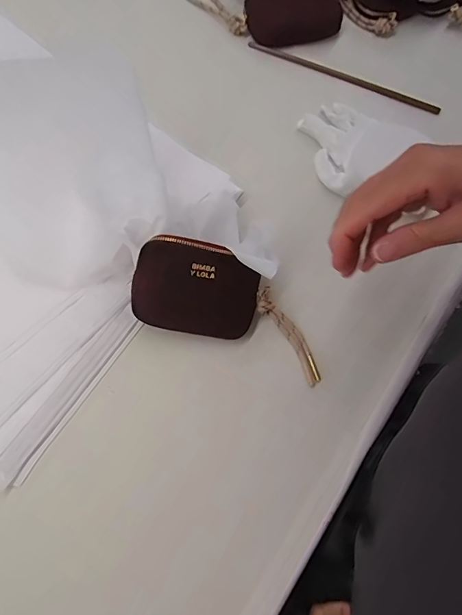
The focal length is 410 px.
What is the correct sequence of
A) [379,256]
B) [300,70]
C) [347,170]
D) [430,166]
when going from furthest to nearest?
[300,70], [347,170], [379,256], [430,166]

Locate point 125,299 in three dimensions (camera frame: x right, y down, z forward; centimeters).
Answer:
(-9.8, -0.7, 38.1)

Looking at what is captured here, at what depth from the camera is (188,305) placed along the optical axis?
36.2 cm

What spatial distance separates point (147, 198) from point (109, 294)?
10.0cm

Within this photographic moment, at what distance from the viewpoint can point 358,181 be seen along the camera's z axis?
1.434ft

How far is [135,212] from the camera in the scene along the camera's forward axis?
1.117 ft

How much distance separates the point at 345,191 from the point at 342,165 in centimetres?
4.0

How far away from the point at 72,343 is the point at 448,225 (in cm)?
31.8

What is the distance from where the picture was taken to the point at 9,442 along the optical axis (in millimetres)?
342

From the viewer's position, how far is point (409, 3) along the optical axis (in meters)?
0.554

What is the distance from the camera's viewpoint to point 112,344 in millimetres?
378

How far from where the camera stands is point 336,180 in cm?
45.2

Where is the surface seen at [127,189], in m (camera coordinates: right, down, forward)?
(-0.084, -0.096, 0.333)

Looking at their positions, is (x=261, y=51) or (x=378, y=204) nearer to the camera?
(x=378, y=204)

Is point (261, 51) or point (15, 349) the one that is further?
point (261, 51)

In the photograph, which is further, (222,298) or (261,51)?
(261,51)

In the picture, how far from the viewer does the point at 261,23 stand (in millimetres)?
527

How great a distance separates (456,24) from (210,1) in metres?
0.331

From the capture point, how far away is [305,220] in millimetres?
462

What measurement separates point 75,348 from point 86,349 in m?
0.010

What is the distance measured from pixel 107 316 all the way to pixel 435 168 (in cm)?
28.8

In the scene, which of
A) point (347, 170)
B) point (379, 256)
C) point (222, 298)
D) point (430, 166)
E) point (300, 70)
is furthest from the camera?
point (300, 70)

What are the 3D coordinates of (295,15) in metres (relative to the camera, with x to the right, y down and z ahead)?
(0.084, -0.378, 0.529)
